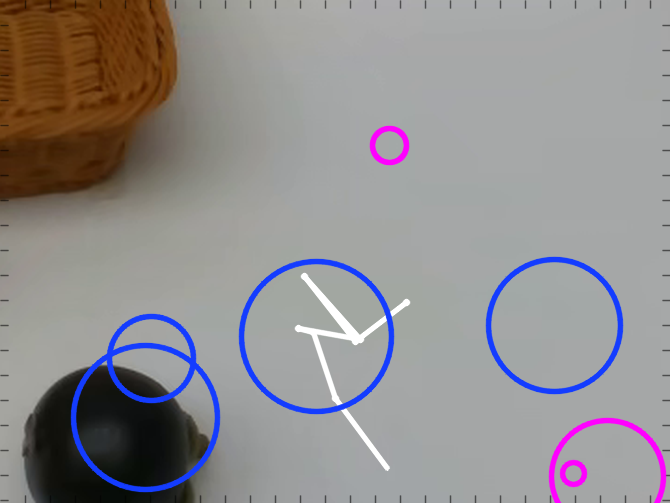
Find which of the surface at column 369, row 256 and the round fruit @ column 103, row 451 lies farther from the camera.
the surface at column 369, row 256
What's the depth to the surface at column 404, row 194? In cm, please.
55.5 cm
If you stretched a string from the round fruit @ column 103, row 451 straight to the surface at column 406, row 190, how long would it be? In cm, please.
23.2 cm
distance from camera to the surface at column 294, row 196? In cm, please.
55.1 cm
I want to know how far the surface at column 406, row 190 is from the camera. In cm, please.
55.6 cm
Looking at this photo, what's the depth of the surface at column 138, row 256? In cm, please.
51.9 cm
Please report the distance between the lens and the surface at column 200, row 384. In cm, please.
46.8 cm
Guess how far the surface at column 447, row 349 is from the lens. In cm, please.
48.6 cm
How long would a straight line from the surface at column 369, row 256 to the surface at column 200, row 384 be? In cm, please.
10.7 cm
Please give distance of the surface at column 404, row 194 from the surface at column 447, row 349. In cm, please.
9.9 cm
